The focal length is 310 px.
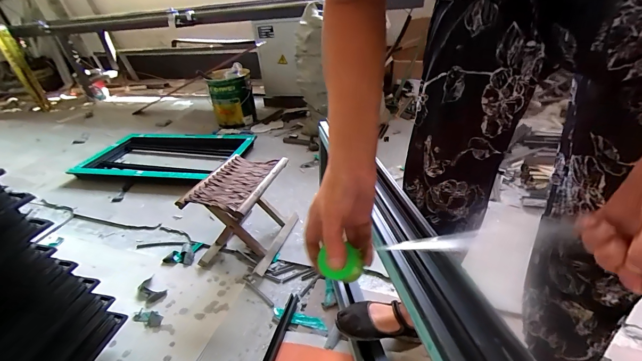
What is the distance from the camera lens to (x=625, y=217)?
271 mm

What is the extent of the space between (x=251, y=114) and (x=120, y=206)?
1016 millimetres

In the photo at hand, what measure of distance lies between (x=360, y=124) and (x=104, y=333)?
0.861 meters

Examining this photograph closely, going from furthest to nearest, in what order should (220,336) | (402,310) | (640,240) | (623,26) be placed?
(220,336)
(402,310)
(623,26)
(640,240)

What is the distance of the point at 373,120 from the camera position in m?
0.367

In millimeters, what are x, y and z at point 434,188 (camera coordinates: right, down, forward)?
(193, 14, 521)

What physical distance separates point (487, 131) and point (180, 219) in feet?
3.920

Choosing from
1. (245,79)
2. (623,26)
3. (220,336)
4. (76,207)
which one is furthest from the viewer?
(245,79)

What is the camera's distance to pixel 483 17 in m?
0.401

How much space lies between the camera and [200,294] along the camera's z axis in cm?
96.9

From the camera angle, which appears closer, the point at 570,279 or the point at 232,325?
the point at 570,279

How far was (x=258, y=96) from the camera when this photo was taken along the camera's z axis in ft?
8.204

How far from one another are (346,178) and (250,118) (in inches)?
75.92

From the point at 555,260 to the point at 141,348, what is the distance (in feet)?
3.271

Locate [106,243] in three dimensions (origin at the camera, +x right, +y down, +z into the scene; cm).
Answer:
(-84.3, 24.8, 120.5)

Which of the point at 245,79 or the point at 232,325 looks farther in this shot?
the point at 245,79

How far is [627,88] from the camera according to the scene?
0.367 m

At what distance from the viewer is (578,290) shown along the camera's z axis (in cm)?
51.3

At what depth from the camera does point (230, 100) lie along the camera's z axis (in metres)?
2.011

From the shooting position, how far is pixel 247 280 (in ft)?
3.320

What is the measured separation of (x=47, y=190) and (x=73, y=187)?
4.17 inches

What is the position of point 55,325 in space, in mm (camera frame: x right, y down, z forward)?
(-590, 322, 680)
